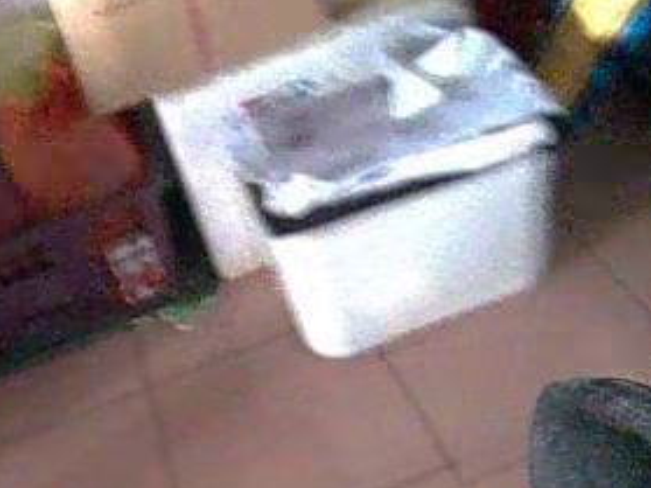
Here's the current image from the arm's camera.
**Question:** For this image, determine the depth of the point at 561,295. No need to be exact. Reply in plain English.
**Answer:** It's 45 inches away.

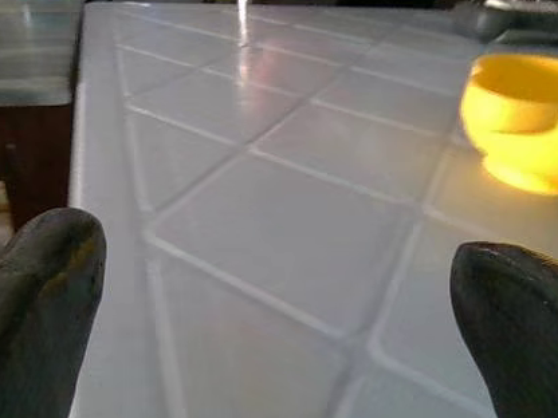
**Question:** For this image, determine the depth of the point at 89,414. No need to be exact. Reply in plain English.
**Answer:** It's 6 inches away.

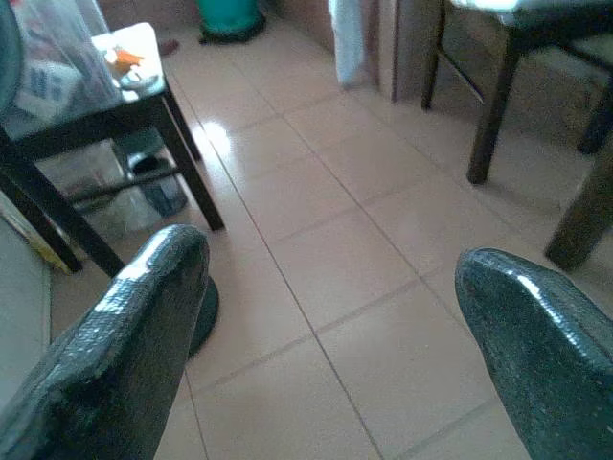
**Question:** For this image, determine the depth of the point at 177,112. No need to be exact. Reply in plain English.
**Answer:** It's 44 inches away.

